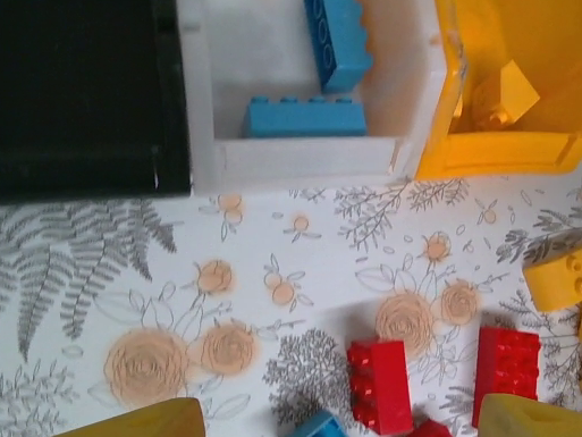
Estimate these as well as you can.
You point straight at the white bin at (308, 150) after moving 1.5 cm to the left and 2.1 cm up.
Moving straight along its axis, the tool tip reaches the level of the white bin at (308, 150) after 15.4 cm.
